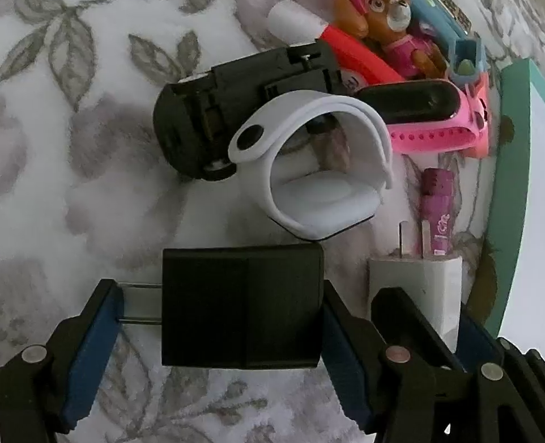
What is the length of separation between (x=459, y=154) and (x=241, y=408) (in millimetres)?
184

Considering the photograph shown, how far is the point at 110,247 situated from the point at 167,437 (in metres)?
0.08

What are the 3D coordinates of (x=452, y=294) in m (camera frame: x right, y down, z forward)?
(0.075, 0.030, 0.127)

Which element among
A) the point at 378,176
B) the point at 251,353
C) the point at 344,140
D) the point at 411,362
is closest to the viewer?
the point at 411,362

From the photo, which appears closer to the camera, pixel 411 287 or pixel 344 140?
pixel 411 287

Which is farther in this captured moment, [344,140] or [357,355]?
[344,140]

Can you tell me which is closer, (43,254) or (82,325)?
(82,325)

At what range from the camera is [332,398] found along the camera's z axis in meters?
0.15

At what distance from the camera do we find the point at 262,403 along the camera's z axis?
13.8 centimetres

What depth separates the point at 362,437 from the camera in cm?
16.1

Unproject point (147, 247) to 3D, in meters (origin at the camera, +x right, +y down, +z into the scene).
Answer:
(-0.045, 0.010, 0.120)

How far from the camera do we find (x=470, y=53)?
0.14m

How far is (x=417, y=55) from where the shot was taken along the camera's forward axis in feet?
0.49

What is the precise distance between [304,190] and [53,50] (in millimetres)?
111

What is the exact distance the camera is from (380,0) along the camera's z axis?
136mm

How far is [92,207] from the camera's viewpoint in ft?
0.37

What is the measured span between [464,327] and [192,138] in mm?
139

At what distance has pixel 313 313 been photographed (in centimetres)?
10.5

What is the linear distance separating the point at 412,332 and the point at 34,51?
0.598 feet

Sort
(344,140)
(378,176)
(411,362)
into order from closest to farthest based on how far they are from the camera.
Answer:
(411,362), (378,176), (344,140)

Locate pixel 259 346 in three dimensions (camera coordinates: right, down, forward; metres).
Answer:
(-0.003, 0.038, 0.102)

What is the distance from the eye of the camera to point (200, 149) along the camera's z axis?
0.10m
